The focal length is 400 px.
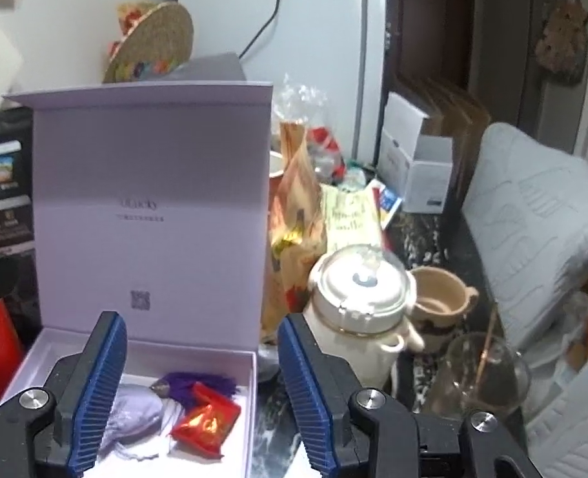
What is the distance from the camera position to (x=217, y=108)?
0.31 meters

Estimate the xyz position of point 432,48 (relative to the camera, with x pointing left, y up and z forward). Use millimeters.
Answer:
(-1377, 1711, 3267)

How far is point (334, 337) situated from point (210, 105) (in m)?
0.21

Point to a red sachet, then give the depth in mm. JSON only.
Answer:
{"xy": [209, 422], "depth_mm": 316}

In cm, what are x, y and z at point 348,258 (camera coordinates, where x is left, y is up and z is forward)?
(-4.6, -1.6, 33.1)

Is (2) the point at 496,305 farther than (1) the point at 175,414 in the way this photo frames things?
Yes

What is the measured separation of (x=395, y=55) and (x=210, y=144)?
361.4 centimetres

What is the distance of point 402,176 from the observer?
2.447ft

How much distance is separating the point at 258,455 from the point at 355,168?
0.62 metres

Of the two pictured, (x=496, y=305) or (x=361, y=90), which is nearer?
(x=496, y=305)

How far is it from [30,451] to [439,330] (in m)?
0.42

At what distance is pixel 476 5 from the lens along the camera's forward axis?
286.0 centimetres

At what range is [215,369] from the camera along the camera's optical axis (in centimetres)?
37.1

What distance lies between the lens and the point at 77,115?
30.3 cm

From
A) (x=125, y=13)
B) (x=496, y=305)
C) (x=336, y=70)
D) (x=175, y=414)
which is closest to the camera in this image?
(x=175, y=414)

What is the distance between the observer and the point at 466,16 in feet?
9.89

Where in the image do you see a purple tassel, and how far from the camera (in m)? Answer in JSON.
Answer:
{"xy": [186, 381], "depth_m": 0.369}

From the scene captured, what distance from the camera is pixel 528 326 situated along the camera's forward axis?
46.3 centimetres

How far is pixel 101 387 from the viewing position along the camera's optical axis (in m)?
0.09
